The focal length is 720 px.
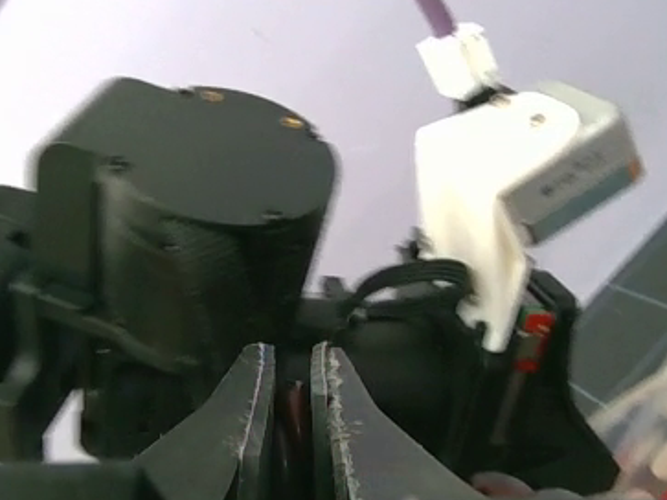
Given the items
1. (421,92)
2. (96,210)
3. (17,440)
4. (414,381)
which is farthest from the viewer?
(421,92)

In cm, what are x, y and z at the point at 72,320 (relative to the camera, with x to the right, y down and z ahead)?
(-7.0, 1.9, 19.1)

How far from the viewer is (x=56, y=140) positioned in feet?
0.54

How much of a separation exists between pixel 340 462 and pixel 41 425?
0.15 m

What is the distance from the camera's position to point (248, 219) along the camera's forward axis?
15.9cm

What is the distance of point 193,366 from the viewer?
0.18 metres

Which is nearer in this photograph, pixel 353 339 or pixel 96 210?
pixel 96 210

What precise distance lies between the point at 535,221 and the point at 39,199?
12.9 cm

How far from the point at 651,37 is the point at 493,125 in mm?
656

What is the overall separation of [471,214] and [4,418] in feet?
0.46

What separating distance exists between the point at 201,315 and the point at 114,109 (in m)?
0.05

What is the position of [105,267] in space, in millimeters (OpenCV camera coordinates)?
(-57, 4, 179)

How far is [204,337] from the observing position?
0.18 meters

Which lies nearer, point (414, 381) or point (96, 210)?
point (96, 210)

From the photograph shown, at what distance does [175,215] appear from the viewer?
156 mm

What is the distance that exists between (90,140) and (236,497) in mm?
112

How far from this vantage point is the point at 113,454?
21.2cm

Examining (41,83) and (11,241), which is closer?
(11,241)

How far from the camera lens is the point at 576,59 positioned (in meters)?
0.76

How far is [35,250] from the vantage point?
0.18m

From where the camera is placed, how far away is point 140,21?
25.28 inches

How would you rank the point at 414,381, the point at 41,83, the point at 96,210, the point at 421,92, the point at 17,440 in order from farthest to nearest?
1. the point at 421,92
2. the point at 41,83
3. the point at 414,381
4. the point at 17,440
5. the point at 96,210

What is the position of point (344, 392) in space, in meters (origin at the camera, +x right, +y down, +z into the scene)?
(0.002, 0.023, 0.114)
